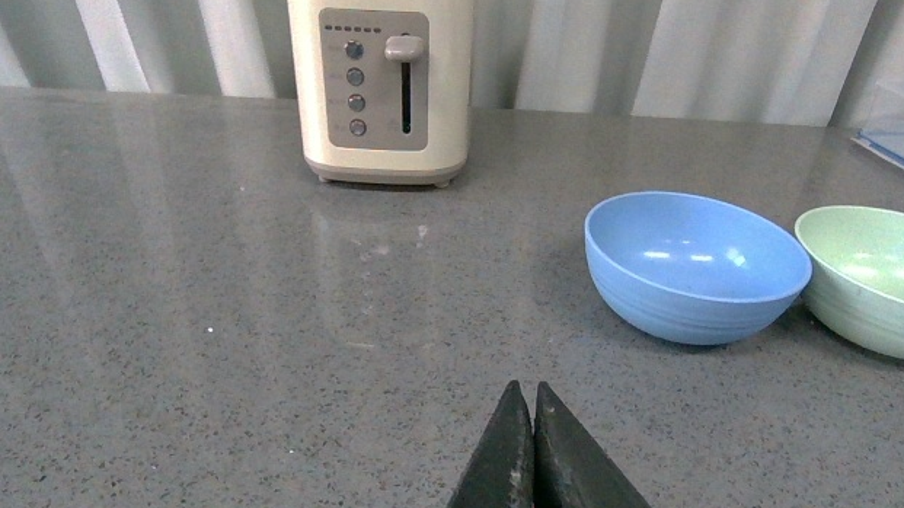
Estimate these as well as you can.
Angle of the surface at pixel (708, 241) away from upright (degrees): 25
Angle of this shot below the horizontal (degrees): 30
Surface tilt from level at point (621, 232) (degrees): 64
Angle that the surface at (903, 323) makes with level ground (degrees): 77
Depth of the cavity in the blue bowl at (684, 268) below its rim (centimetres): 5
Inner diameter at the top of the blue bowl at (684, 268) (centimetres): 13
